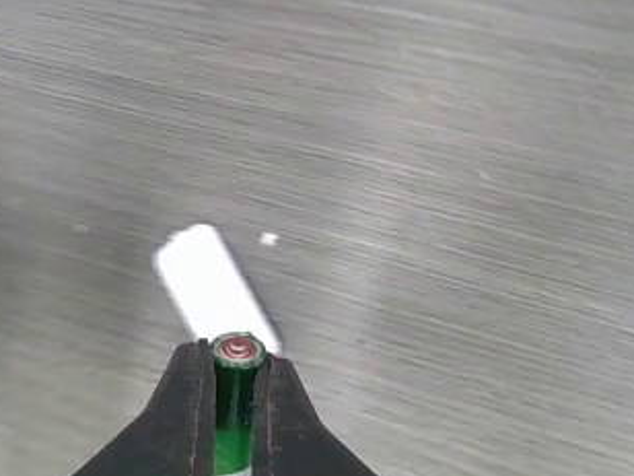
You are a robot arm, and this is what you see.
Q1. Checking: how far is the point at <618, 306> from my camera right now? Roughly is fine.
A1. 28 centimetres

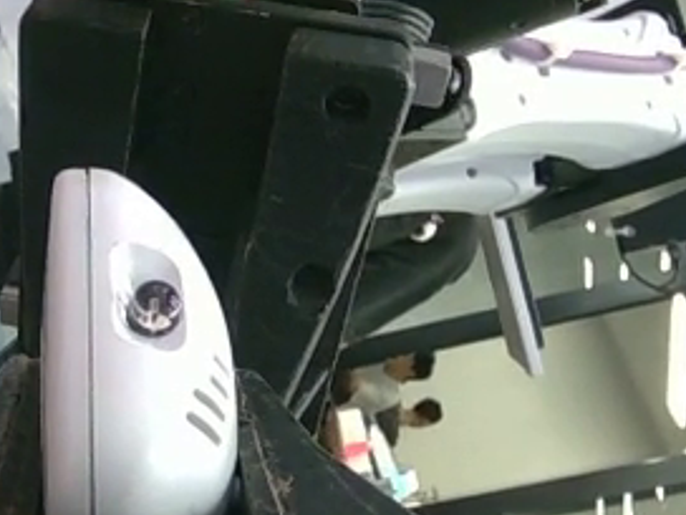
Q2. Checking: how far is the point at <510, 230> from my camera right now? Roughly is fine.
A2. 108 centimetres

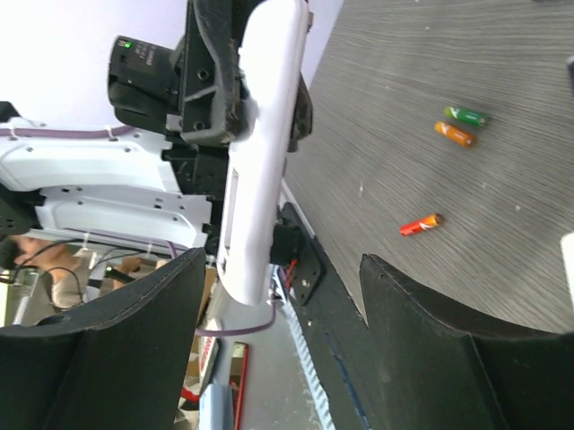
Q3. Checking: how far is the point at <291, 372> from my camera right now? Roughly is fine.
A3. 47 centimetres

